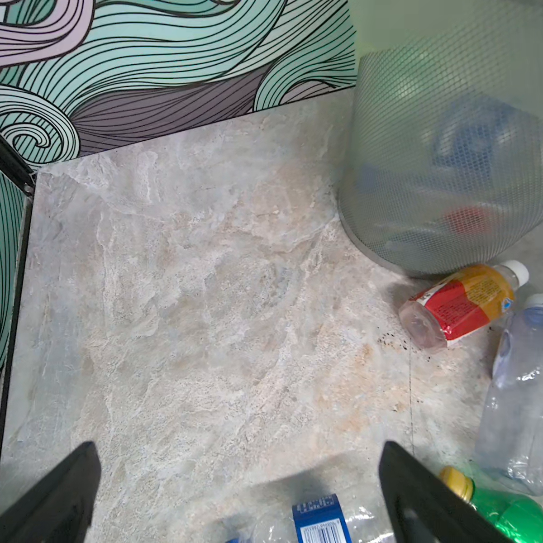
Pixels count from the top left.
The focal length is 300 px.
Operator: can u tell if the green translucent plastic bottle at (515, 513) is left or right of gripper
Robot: right
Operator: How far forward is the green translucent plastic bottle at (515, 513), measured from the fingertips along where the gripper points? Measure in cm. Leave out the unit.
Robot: 7.5
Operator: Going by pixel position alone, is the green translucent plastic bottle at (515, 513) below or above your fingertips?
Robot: below
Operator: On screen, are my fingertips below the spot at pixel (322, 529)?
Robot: no
